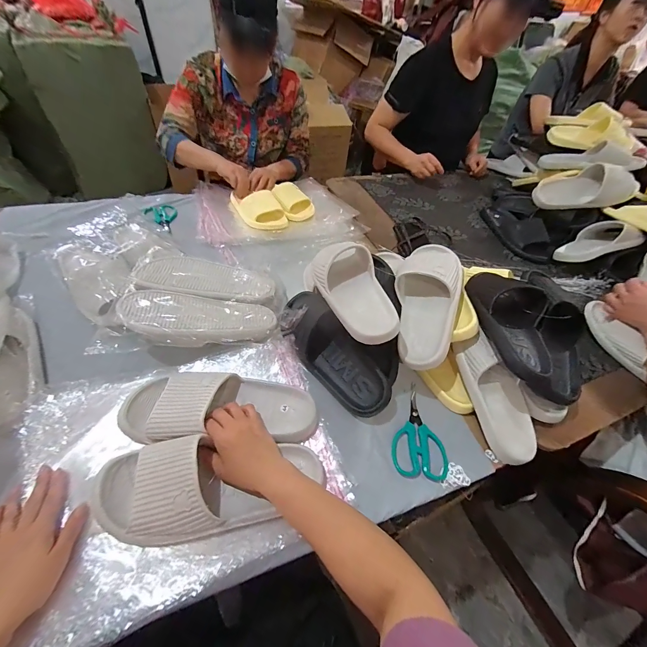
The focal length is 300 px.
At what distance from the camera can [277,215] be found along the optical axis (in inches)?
33.97

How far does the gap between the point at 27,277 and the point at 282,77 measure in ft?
3.253

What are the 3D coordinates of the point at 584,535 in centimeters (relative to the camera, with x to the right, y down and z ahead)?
(57.5, 46.7, 66.8)

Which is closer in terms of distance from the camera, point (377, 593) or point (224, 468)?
point (377, 593)

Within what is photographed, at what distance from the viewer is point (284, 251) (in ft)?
2.601

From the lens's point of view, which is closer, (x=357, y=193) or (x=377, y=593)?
(x=377, y=593)

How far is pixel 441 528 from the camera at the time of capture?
42.06 inches

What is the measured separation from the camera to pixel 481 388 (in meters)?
0.527

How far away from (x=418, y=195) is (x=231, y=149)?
0.697 m

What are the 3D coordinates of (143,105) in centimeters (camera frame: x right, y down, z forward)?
(-118.5, -144.1, 200.5)

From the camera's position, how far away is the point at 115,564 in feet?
1.165

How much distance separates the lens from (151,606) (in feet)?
1.093

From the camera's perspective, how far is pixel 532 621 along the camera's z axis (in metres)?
0.908

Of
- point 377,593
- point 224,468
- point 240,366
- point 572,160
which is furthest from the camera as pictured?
point 572,160

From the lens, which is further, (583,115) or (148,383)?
(583,115)

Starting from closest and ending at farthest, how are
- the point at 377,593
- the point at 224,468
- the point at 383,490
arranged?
the point at 377,593
the point at 224,468
the point at 383,490

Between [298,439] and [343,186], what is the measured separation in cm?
89.7

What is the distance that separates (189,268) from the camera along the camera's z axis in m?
0.630

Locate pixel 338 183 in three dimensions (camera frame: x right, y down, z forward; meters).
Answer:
(0.054, -0.500, 1.082)

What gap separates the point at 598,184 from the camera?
2.803 feet

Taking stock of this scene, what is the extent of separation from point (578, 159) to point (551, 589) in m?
1.363

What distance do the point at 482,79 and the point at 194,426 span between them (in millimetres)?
1514

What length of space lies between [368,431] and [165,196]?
37.81 inches
